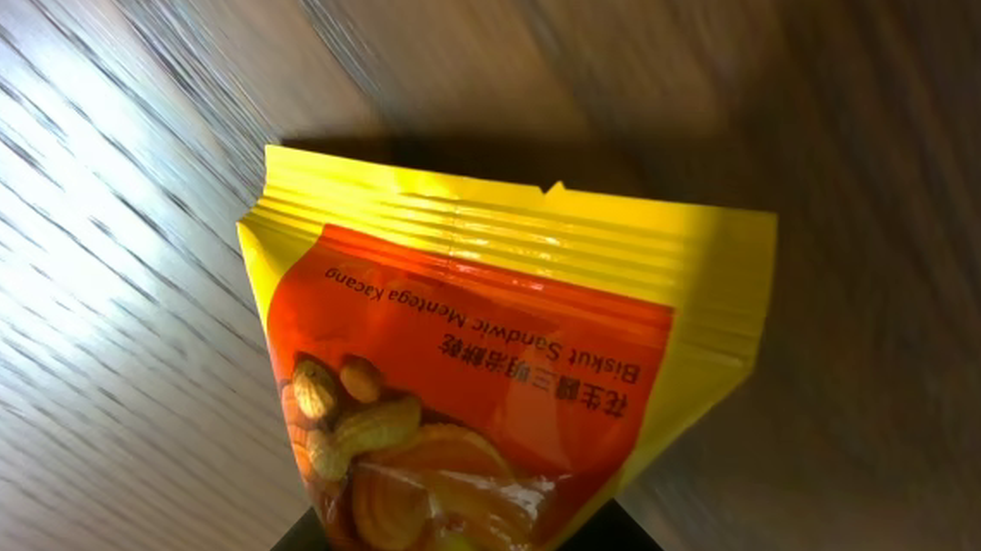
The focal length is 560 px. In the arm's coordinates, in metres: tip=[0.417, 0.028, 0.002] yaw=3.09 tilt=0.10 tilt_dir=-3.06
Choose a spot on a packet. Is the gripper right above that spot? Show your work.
Packet: at (515, 324)
Spot straight below the gripper: (450, 446)
Gap right in the picture ≈ 0.006 m
Gap up in the picture ≈ 0.040 m
Picture right, in the arm's axes = (cos(yaw), sin(yaw)) = (cos(3.09), sin(3.09)) = (-0.999, 0.052)
Picture up, in the arm's axes = (-sin(yaw), cos(yaw)) = (-0.052, -0.999)
Move = gap right * picture right + gap up * picture up = 0.006 * (-0.999, 0.052) + 0.040 * (-0.052, -0.999) = (-0.008, -0.040) m
Goal = tip + move = (0.417, 0.028) + (-0.008, -0.040) = (0.409, -0.012) m
Distance to move = sqrt((-0.008)^2 + (-0.040)^2) = 0.041 m
Lined up (within 0.02 m)? 0.041 >= 0.02, so no
